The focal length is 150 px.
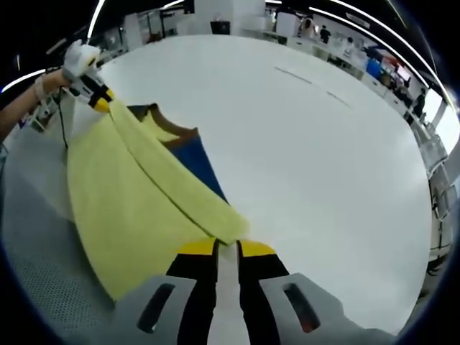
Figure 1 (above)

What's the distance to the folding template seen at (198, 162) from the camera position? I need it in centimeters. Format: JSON {"answer_cm": 17.7}
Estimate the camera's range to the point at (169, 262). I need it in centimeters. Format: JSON {"answer_cm": 11.3}
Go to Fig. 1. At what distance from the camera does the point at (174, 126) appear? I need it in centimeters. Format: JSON {"answer_cm": 21.4}
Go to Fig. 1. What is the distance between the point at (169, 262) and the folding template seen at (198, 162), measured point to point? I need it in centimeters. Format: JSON {"answer_cm": 11.5}
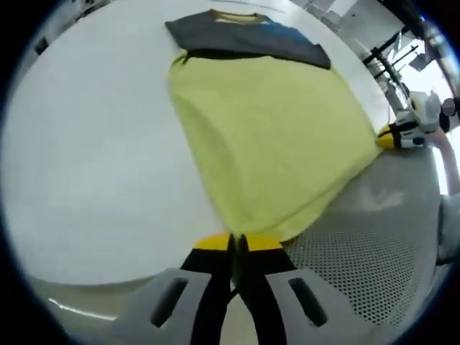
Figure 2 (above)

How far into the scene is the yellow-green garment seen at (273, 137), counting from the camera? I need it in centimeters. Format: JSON {"answer_cm": 14.3}
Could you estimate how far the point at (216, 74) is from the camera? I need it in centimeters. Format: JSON {"answer_cm": 14.8}
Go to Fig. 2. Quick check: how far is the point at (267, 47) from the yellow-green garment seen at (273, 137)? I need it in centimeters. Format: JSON {"answer_cm": 18.0}
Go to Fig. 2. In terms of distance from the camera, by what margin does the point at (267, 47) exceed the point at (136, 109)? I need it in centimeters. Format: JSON {"answer_cm": 6.9}
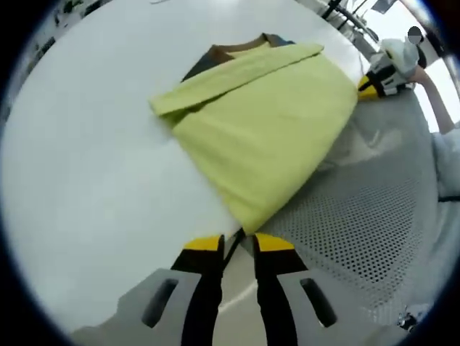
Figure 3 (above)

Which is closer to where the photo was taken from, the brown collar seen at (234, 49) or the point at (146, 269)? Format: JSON {"answer": "point at (146, 269)"}
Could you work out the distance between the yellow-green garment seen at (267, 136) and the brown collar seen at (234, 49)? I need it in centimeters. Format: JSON {"answer_cm": 15.6}
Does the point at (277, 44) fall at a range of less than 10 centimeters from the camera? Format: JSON {"answer": false}
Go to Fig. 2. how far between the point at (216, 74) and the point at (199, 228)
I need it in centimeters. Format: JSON {"answer_cm": 15.7}
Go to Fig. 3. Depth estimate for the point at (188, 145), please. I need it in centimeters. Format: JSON {"answer_cm": 14.7}
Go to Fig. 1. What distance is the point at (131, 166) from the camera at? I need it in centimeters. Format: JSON {"answer_cm": 17.1}
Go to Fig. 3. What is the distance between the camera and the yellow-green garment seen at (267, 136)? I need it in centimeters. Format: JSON {"answer_cm": 15.8}
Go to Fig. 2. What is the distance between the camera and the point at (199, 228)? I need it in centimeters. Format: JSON {"answer_cm": 11.5}
